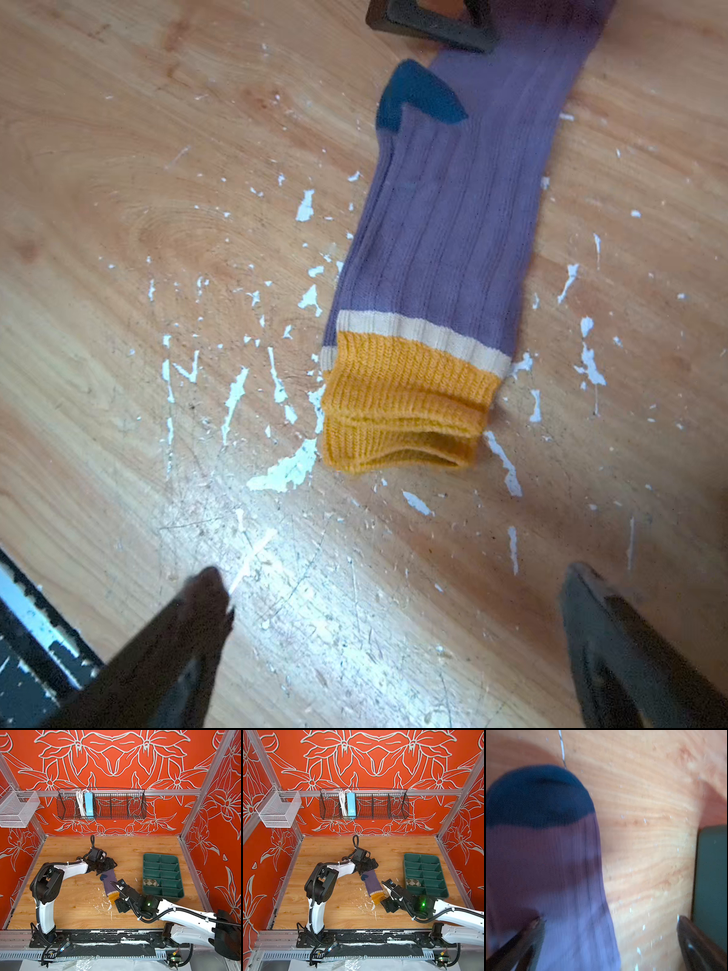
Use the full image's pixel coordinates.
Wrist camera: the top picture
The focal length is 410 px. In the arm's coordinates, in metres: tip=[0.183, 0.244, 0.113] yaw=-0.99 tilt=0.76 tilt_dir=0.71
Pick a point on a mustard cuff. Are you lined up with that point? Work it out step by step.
Mustard cuff: at (403, 403)
Where the gripper would land if it went straight down: (421, 534)
Error right in the picture ≈ -0.005 m
Error up in the picture ≈ 0.055 m
Picture right, in the arm's axes = (cos(yaw), sin(yaw)) = (cos(-0.99), sin(-0.99)) = (0.549, -0.836)
Picture up, in the arm's axes = (-sin(yaw), cos(yaw)) = (0.836, 0.549)
Move = error right · picture right + error up · picture up = -0.005 · (0.549, -0.836) + 0.055 · (0.836, 0.549) = (0.043, 0.034) m
Goal = tip + move = (0.183, 0.244) + (0.043, 0.034) = (0.226, 0.278) m
Length of the move = √(0.043² + 0.034²) = 0.055 m
Lined up (within 0.02 m)? 0.055 ≥ 0.02, so no
